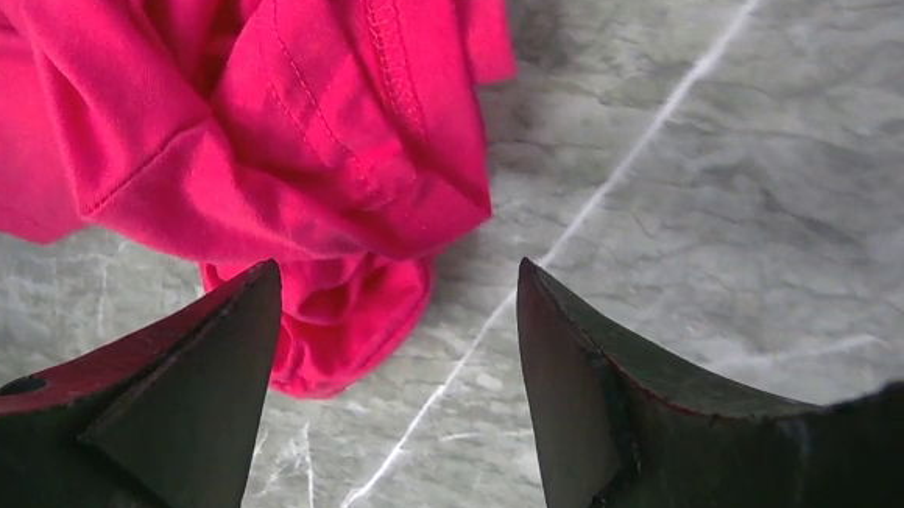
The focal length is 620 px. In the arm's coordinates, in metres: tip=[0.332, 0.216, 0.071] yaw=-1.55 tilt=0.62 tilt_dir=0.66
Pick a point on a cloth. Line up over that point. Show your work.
Cloth: pixel (195, 56)
Spot straight below the gripper: (424, 246)
Gap right in the picture: about -0.056 m
Gap up in the picture: about 0.049 m
Picture right, in the arm's axes = (cos(yaw), sin(yaw)) = (cos(-1.55), sin(-1.55)) = (0.021, -1.000)
Picture up, in the arm's axes = (-sin(yaw), cos(yaw)) = (1.000, 0.021)
Move = gap right * picture right + gap up * picture up = -0.056 * (0.021, -1.000) + 0.049 * (1.000, 0.021) = (0.048, 0.057) m
New position = tip + move = (0.332, 0.216) + (0.048, 0.057) = (0.380, 0.273) m
Distance to move = sqrt(0.048^2 + 0.057^2) = 0.075 m
Already lined up (within 0.02 m)? 0.075 >= 0.02, so no
